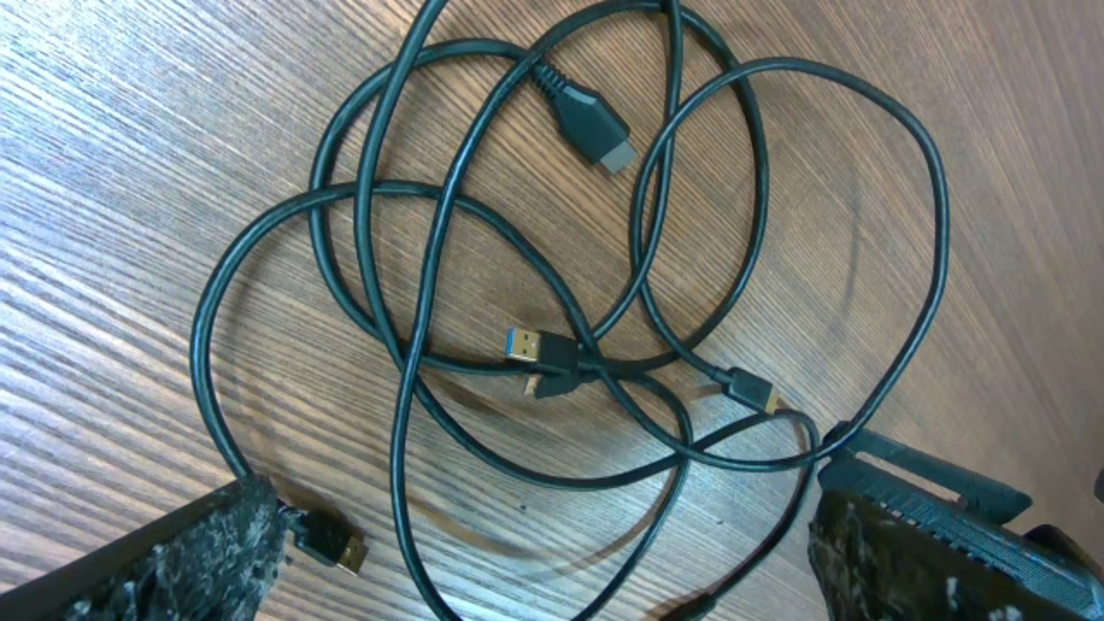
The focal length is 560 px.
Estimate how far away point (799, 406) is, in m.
0.338
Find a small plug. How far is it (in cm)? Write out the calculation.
Position in the image: (592, 123)
Opposite edges: (535, 69), (629, 163)
Size in the image = √((629 − 535)² + (163 − 69)²) = 133 px
Real size ≈ 5.1 cm
Depth = focal length × real size / size in the image = 560 × 5.1 / 133 = 21.5 cm
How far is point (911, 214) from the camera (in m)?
0.341
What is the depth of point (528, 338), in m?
0.227
